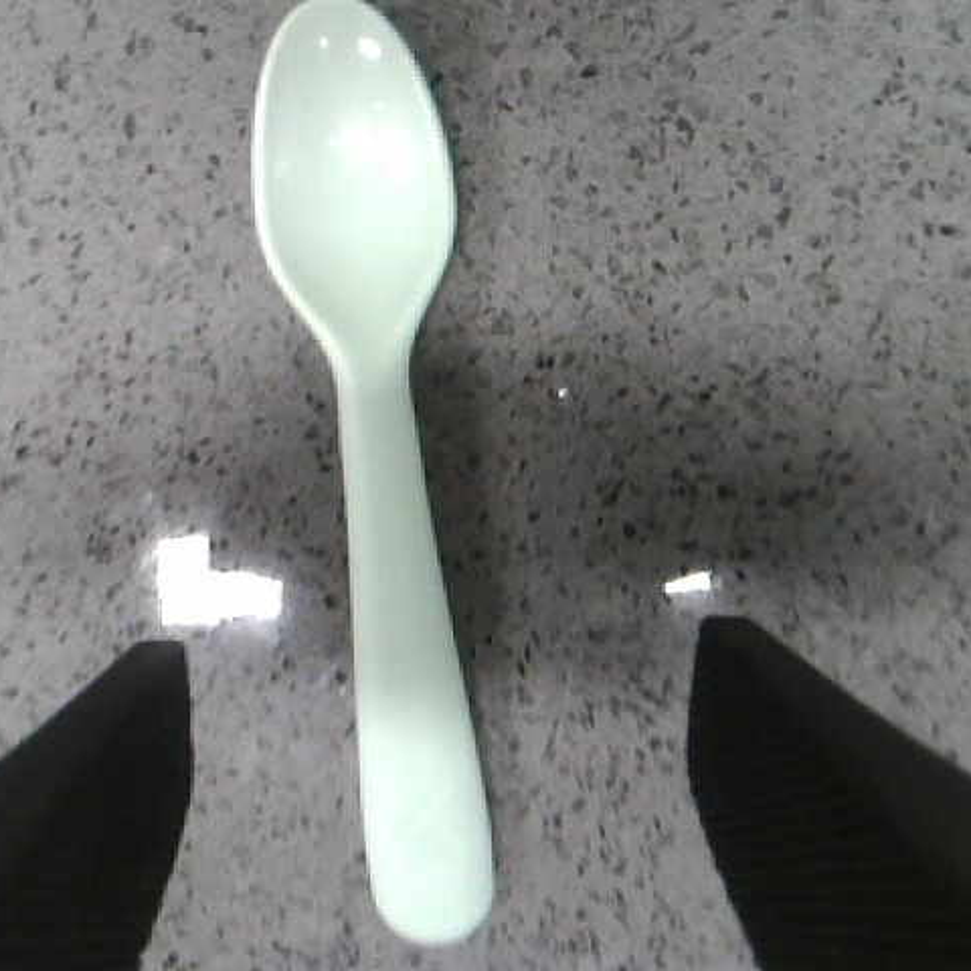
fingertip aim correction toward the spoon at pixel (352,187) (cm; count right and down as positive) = (-1.3, -5.1)
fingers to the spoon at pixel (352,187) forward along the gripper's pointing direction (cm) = 6.2
